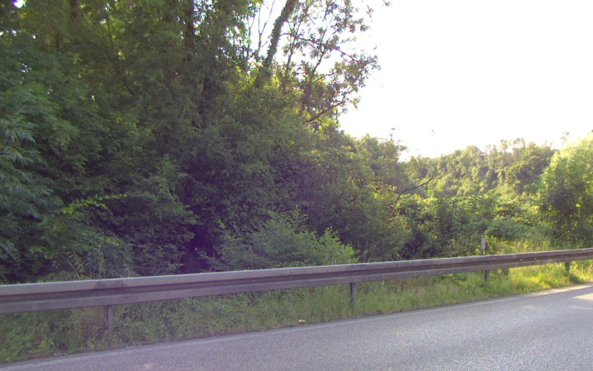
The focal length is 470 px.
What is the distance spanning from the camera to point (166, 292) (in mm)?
6011

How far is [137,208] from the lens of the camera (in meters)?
12.3

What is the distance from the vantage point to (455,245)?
19.2 metres

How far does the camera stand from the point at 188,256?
51.2ft

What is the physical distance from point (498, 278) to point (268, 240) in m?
5.71

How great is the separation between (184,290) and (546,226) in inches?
668

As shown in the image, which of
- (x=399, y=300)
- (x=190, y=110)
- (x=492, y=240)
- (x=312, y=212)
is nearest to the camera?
(x=399, y=300)

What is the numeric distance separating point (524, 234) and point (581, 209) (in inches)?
126

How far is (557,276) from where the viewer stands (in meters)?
11.9

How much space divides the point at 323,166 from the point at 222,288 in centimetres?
1048

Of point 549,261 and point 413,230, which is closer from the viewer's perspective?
point 549,261

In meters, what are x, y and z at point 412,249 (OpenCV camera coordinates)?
(5.54, 2.94, 22.64)

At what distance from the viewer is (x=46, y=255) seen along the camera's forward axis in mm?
8301

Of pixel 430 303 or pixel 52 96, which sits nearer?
pixel 430 303

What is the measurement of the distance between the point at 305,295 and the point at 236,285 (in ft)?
5.02

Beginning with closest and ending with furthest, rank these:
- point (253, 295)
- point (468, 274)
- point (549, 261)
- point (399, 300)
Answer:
point (253, 295), point (399, 300), point (468, 274), point (549, 261)

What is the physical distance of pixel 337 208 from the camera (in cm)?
1810

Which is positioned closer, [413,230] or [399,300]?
[399,300]

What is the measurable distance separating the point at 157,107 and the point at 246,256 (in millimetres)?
5409

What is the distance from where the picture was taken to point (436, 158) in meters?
24.6

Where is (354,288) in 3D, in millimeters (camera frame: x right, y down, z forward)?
(1107, 1899, 8956)

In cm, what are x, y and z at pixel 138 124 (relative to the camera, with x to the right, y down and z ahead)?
(-456, -169, 1360)

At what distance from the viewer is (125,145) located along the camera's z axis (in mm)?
13775
